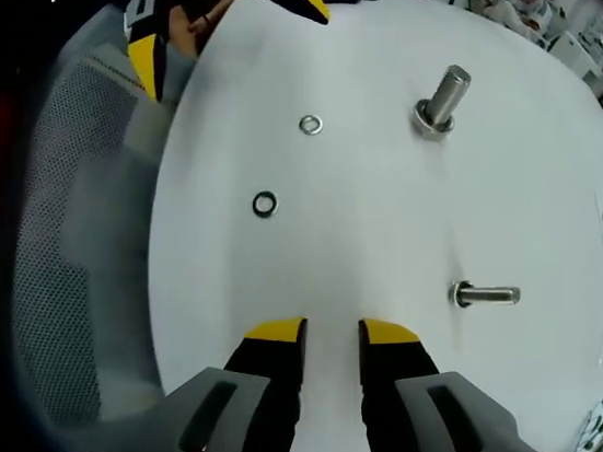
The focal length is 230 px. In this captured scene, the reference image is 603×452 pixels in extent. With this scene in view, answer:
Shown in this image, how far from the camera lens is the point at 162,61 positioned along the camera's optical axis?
3.69 inches

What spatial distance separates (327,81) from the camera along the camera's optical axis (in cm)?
18.4

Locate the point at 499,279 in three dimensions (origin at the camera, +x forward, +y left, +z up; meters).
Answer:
(0.129, -0.153, -0.044)

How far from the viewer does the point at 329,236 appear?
152mm

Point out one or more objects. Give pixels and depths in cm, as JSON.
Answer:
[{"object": "small bolt", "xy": [485, 294], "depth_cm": 9.7}, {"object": "washers", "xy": [265, 204], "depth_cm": 16.2}]

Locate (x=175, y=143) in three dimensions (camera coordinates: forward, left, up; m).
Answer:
(0.185, 0.120, 0.075)

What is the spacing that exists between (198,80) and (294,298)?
0.804 ft

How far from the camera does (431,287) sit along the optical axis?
0.136 meters

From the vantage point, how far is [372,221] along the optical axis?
0.151m

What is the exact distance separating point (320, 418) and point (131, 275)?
0.192m

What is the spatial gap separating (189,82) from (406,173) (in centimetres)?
24.8

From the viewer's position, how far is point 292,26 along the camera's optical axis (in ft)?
0.712

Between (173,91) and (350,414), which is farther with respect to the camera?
(173,91)

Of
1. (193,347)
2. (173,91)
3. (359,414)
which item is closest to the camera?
(359,414)

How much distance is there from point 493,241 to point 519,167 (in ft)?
0.309

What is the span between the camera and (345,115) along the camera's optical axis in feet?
0.568

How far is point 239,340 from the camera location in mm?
142

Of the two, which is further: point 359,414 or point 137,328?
point 137,328
